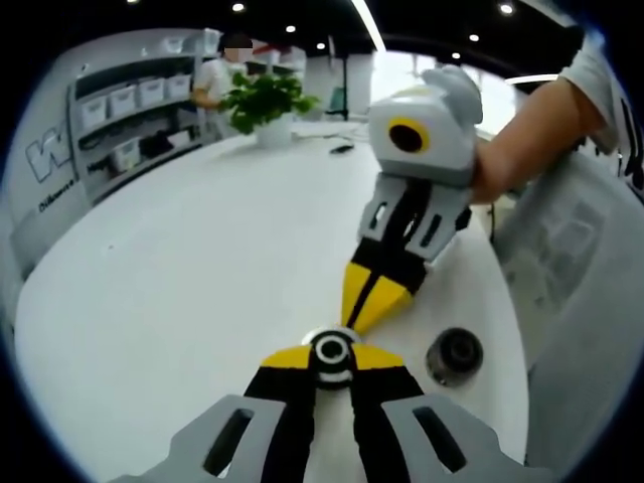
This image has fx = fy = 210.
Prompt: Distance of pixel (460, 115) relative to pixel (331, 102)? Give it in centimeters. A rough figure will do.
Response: 203 centimeters

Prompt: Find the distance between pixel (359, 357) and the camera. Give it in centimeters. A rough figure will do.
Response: 9 centimeters

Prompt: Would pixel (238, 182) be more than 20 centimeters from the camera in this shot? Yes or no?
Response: Yes

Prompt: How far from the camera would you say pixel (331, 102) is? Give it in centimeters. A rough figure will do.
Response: 168 centimeters

